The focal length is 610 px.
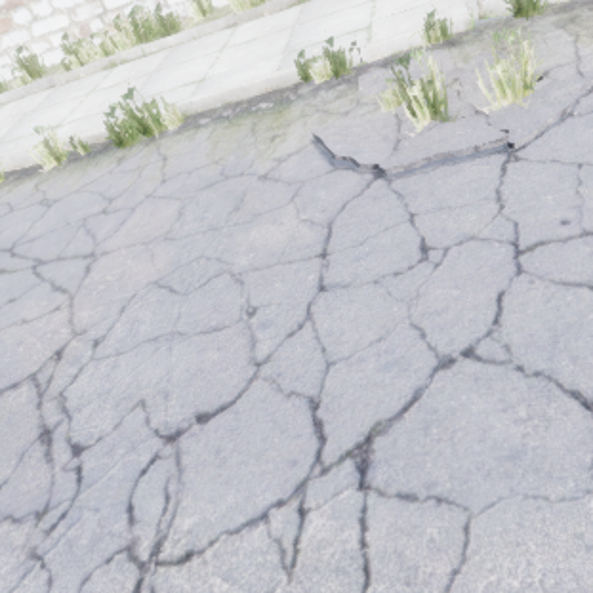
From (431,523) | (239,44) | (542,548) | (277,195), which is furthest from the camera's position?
(239,44)

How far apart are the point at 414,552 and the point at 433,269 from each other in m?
1.49

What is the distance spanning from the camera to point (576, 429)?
2086 mm

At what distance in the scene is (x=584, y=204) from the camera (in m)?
3.01

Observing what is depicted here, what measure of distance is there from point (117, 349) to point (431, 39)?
3.94 meters

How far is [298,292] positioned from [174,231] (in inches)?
58.0

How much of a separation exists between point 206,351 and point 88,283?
4.85 ft

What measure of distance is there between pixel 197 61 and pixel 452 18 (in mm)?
3646

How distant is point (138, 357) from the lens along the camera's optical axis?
3389 mm

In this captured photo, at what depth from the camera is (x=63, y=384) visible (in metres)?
3.45

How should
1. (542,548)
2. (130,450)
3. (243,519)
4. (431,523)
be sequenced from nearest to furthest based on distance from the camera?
(542,548) → (431,523) → (243,519) → (130,450)

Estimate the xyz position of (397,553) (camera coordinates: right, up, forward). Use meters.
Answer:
(0.34, -0.86, 1.99)

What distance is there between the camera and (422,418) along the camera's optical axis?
2372 mm

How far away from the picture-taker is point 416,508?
82.1 inches

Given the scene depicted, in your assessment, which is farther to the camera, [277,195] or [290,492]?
[277,195]

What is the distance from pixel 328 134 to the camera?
4575 millimetres

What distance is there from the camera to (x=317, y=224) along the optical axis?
150 inches

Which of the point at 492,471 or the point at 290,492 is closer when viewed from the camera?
the point at 492,471

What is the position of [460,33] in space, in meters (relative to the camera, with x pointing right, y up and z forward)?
(1.49, 2.35, 5.46)

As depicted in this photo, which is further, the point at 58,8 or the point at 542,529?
the point at 58,8

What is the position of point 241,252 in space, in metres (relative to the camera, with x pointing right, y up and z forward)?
(-0.33, 0.27, 3.86)

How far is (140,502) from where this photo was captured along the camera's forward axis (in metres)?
2.58

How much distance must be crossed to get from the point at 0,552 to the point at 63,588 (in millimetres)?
448
